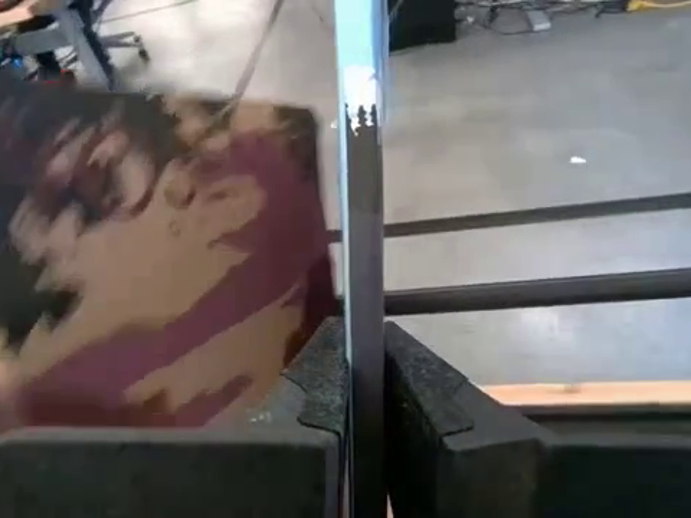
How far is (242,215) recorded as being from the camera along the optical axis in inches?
6.30

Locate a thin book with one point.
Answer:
(360, 216)

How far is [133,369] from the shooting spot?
125 mm

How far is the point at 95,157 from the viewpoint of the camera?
119 mm

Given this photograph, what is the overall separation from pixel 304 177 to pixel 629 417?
24.6 centimetres

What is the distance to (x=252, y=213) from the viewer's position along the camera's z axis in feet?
0.54

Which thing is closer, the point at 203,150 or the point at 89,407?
the point at 89,407

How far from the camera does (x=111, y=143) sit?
12.2 cm

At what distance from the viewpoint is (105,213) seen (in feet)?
0.40

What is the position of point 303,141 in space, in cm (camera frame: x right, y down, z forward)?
(-1.7, -4.6, 18.4)

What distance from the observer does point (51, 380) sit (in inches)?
4.21

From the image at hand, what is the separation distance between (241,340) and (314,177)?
0.07m

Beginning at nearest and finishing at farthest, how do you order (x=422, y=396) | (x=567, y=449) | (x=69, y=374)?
(x=567, y=449)
(x=422, y=396)
(x=69, y=374)

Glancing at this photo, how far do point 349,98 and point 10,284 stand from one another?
0.09m

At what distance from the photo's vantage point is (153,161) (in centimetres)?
13.3

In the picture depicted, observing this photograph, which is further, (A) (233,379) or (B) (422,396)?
(A) (233,379)

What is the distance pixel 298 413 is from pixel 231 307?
9.9 cm

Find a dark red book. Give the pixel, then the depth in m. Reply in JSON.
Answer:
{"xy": [127, 288], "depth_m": 0.125}

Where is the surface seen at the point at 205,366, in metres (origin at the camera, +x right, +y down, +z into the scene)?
(-0.045, 0.034, 0.147)
